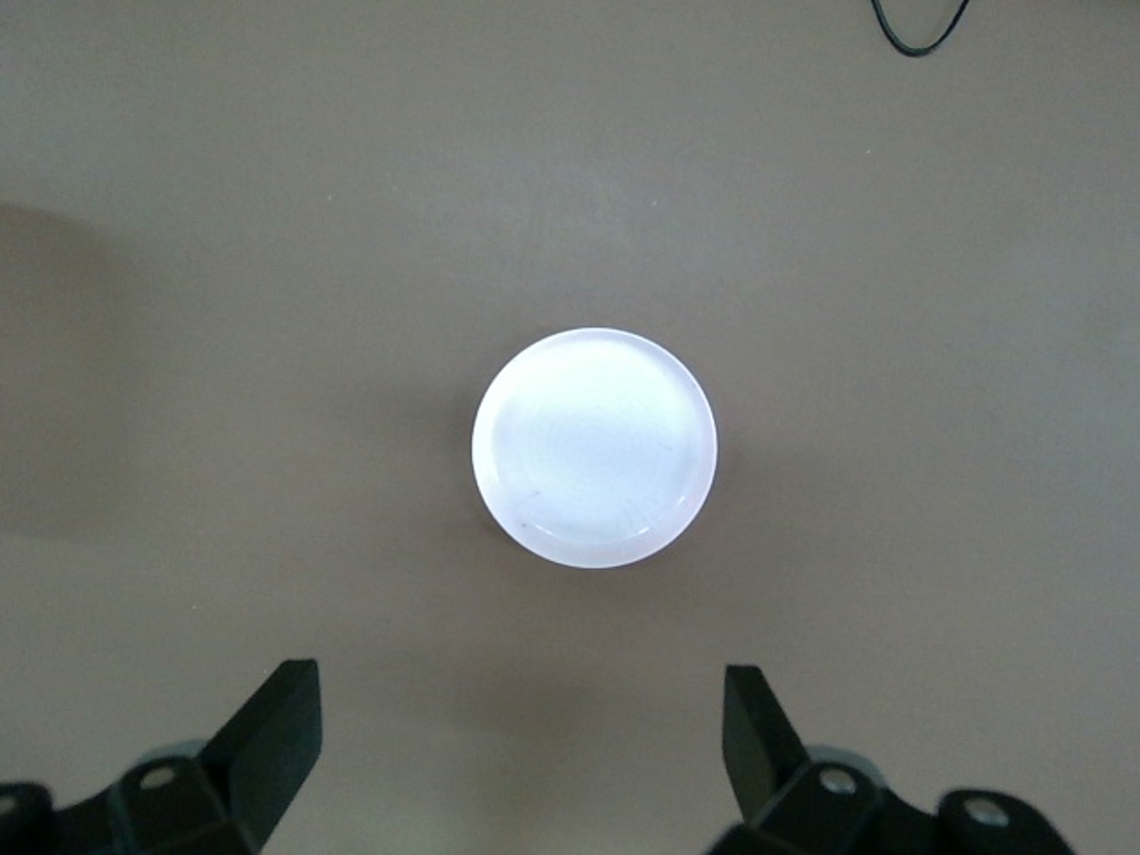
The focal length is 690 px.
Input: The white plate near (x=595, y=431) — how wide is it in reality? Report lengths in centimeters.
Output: 18.5 centimeters
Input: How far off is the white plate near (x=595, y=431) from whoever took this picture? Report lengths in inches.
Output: 21.0 inches
